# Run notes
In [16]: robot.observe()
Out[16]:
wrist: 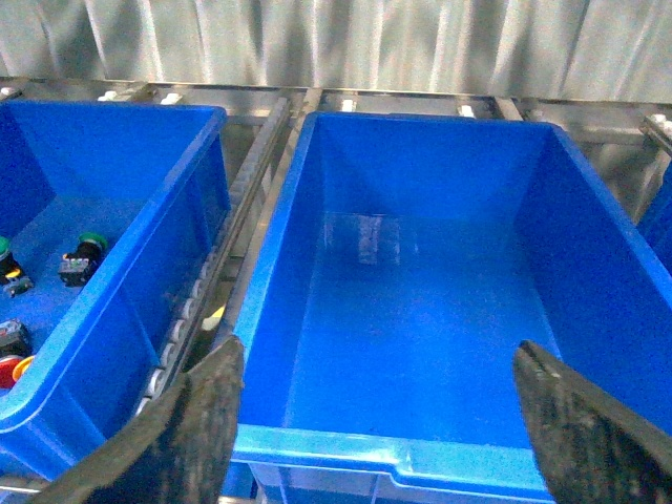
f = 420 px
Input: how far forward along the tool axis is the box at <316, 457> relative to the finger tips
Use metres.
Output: approx. 0.069 m
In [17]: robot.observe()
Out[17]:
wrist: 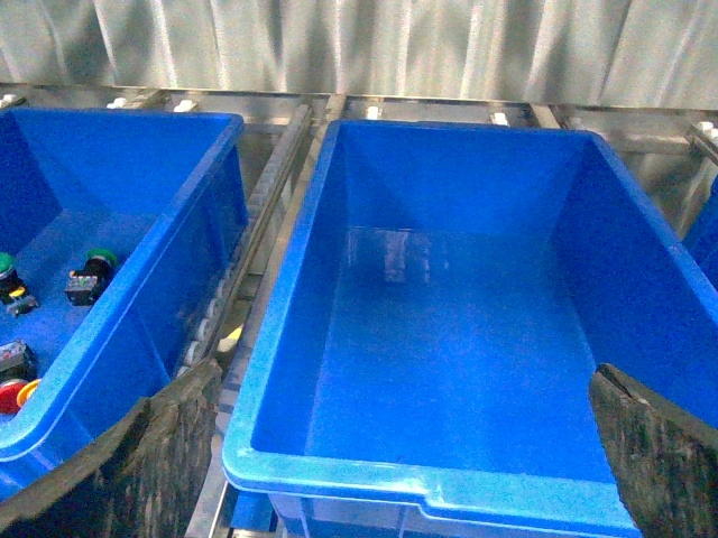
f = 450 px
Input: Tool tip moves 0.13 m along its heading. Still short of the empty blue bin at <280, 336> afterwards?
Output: yep
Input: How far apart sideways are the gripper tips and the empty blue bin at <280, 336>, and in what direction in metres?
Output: left by 0.066 m
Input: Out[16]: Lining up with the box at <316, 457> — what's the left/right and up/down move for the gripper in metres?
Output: left by 0.019 m and down by 0.143 m
